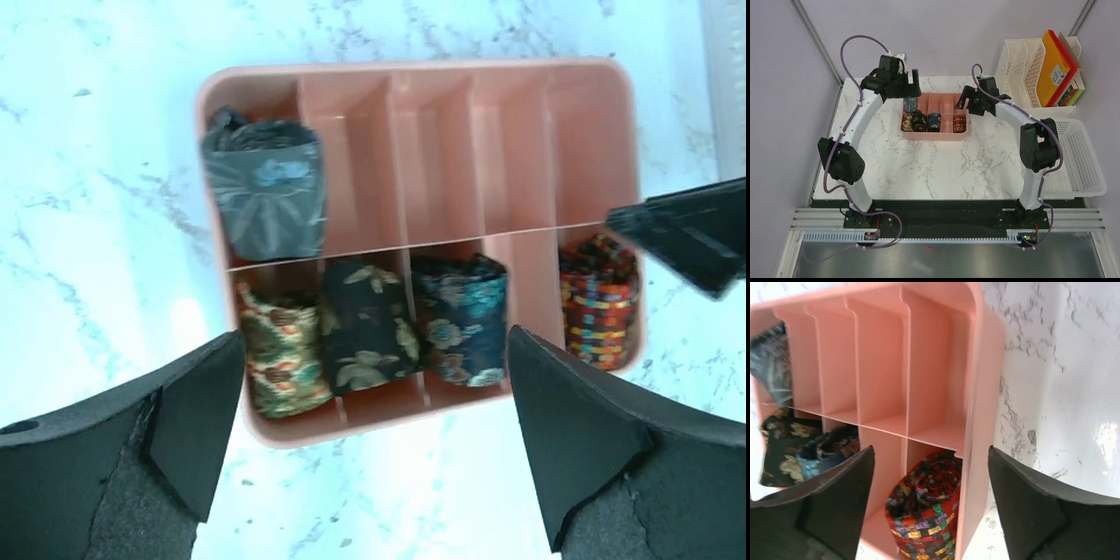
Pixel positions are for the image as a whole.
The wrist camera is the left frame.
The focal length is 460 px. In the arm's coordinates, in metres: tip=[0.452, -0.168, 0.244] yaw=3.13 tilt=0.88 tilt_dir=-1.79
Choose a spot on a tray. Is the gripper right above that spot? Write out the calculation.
Tray: pixel (408, 69)
Going straight down, the gripper lands at: (324, 306)
Error right in the image ~ 0.053 m
Error up in the image ~ 0.150 m
Image right, in the arm's axes = (cos(yaw), sin(yaw)) = (cos(3.13), sin(3.13)) = (-1.000, 0.012)
Image up, in the arm's axes = (-sin(yaw), cos(yaw)) = (-0.012, -1.000)
Move = error right * image right + error up * image up = 0.053 * (-1.000, 0.012) + 0.150 * (-0.012, -1.000) = (-0.055, -0.149) m
Goal = tip + move = (0.452, -0.168) + (-0.055, -0.149) = (0.397, -0.317) m
Length of the move = sqrt((-0.055)**2 + (-0.149)**2) = 0.159 m
Lined up (within 0.02 m)? 0.159 >= 0.02, so no
